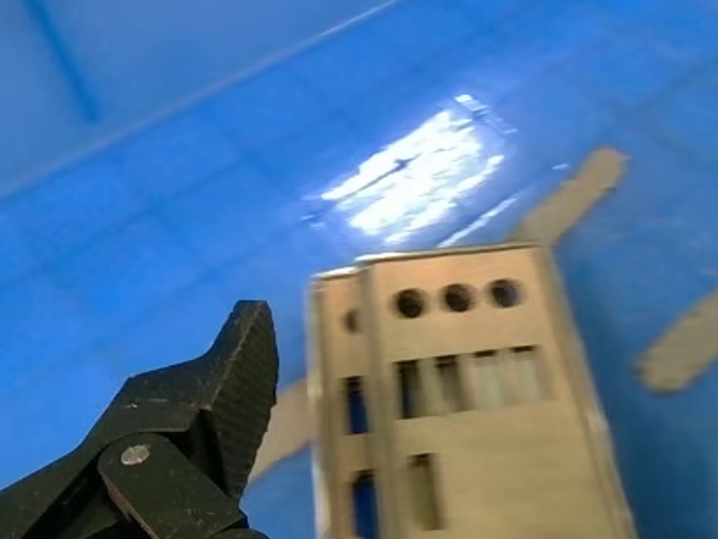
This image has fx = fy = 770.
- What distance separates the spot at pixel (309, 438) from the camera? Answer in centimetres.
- The spot at pixel (309, 438) lies at roughly 19.0 cm from the camera.
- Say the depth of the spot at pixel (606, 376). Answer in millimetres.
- The range from the camera to the spot at pixel (606, 376) is 188 mm.
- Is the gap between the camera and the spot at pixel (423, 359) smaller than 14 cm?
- no
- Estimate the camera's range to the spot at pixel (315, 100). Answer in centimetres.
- The distance from the camera to the spot at pixel (315, 100) is 26.5 cm.
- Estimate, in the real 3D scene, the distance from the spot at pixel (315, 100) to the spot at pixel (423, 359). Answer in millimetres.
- Going straight from the spot at pixel (315, 100) to the spot at pixel (423, 359) covers 122 mm.
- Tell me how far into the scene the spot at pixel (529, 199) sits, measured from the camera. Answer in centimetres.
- From where the picture was taken, the spot at pixel (529, 199) is about 22.7 cm away.
